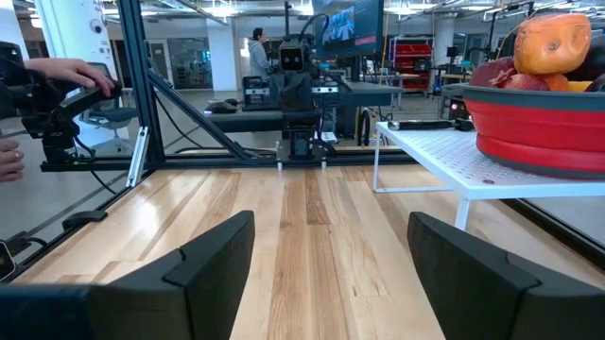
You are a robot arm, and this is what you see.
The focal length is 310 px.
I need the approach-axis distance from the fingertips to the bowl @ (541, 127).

Approx. 0.174 metres

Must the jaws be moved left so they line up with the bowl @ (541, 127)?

Nope

